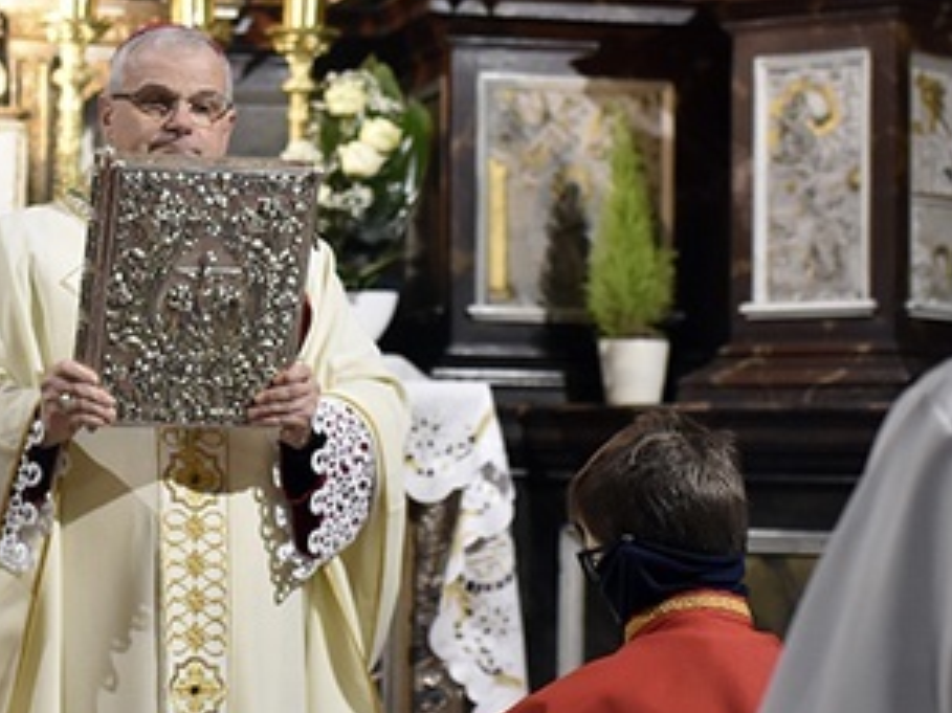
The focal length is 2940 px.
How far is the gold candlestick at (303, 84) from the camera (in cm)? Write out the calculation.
Opposite edges: (290, 21), (290, 149)
True size ~ 32.5 cm
Size in the image = 149 - 21 = 128 px
Distance = focal length * true size / size in the image = 2940 * 32.5 / 128 = 746.5 cm
